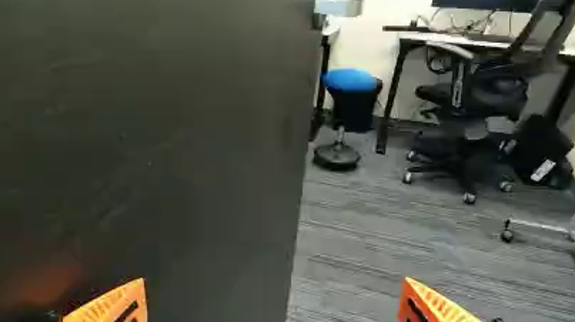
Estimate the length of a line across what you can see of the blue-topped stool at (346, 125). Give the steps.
Actual span ~ 61.3 cm
Edge pixels: (342, 169), (353, 69)
Apparent span = sqrt((353 - 342)**2 + (169 - 69)**2) = 101 px
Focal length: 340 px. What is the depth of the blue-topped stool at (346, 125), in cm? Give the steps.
Depth = focal length * actual span / apparent span = 340 * 61.3 / 101 = 206.4 cm
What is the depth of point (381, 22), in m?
2.587
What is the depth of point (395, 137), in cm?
282.8
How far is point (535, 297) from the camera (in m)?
1.366
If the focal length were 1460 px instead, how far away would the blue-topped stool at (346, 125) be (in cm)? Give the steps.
Depth = focal length * actual span / apparent span = 1460 * 61.3 / 101 = 886.1 cm
